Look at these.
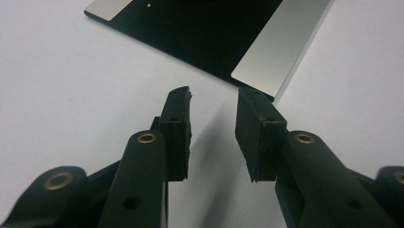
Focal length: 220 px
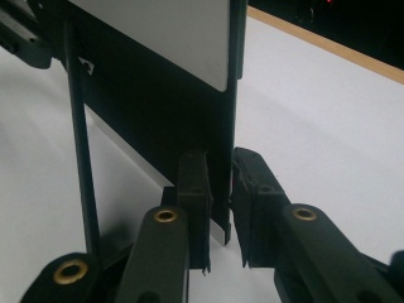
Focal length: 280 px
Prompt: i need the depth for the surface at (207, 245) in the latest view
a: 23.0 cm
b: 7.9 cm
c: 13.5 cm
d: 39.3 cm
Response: b

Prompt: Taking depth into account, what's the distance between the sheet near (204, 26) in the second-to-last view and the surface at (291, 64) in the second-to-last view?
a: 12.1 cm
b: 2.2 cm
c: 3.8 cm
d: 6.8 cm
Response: d

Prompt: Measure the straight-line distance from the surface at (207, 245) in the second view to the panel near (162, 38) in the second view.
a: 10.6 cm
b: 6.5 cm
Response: b

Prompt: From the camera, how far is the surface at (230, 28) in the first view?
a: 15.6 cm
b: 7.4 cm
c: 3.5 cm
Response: a

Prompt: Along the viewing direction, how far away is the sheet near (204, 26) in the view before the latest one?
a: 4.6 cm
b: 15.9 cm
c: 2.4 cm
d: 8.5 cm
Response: b

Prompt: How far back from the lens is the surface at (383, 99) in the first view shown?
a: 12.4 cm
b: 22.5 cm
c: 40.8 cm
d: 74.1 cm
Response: a

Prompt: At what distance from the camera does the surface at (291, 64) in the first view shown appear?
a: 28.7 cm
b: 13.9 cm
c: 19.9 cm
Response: b

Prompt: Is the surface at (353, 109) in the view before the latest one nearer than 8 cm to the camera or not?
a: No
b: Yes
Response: a

